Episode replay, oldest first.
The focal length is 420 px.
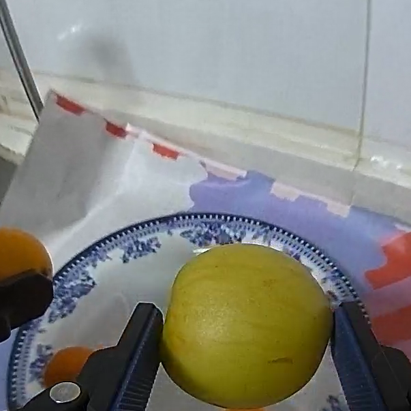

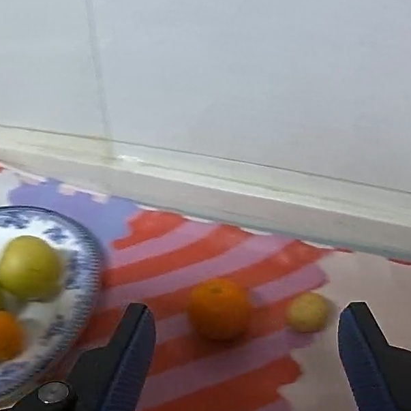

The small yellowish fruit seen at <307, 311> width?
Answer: roughly 28 mm
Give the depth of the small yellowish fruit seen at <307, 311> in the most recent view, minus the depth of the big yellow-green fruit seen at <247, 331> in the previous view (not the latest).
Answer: 165 mm
